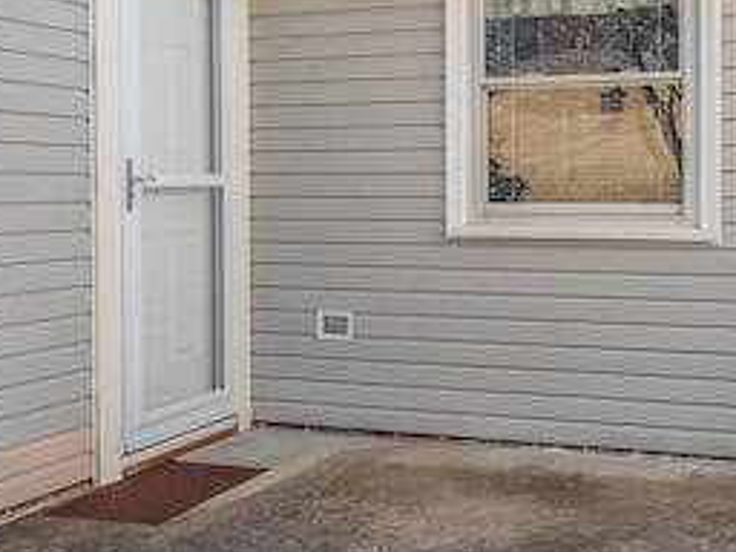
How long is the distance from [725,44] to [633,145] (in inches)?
22.3

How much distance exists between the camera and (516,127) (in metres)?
5.01

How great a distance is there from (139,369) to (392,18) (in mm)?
1823

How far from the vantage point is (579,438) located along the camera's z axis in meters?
4.92

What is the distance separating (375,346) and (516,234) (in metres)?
0.84

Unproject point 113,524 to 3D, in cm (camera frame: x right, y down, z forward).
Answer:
(-85, 83, 414)

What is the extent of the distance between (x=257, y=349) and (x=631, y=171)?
6.21 ft

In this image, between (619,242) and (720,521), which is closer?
(720,521)

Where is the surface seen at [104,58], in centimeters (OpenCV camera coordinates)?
(-99, -83, 449)

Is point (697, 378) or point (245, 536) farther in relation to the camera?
point (697, 378)

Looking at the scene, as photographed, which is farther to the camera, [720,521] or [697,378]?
[697,378]

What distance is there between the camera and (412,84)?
5067 mm

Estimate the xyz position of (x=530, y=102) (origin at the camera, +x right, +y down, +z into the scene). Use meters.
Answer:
(0.70, -0.75, 4.96)

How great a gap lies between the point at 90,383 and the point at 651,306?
7.27 ft

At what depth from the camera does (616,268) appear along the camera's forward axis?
4.77 meters

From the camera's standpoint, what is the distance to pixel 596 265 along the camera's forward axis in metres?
4.81

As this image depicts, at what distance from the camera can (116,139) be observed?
4.57 meters

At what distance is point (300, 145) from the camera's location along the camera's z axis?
17.4ft

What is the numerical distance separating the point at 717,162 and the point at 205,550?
2.40 meters

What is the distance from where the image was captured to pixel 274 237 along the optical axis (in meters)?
5.39

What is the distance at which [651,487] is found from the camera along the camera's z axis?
4.36 meters
